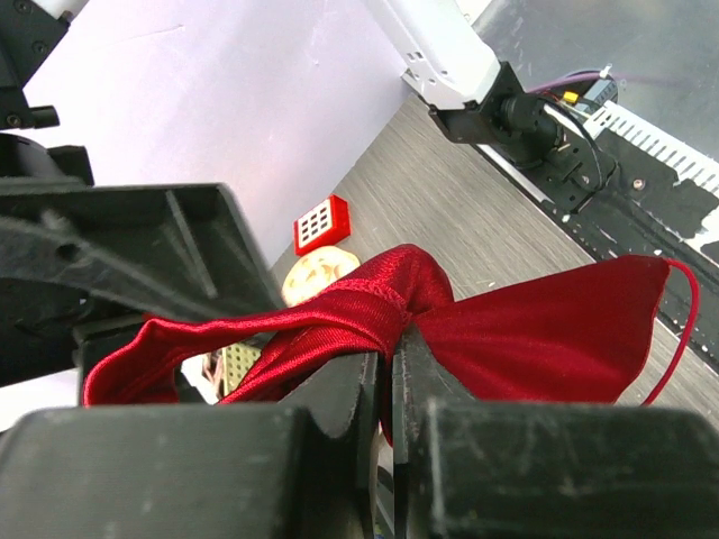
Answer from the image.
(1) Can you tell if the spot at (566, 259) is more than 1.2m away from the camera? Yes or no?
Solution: No
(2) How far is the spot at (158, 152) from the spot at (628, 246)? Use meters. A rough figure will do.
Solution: 0.62m
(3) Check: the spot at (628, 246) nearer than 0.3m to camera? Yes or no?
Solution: No
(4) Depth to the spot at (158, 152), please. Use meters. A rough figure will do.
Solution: 0.71m
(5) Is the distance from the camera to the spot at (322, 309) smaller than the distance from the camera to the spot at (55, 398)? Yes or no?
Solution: Yes
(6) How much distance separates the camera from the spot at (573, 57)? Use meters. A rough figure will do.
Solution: 0.56m
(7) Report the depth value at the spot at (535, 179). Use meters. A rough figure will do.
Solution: 0.54m
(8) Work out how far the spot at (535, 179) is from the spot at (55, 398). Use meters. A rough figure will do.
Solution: 0.81m
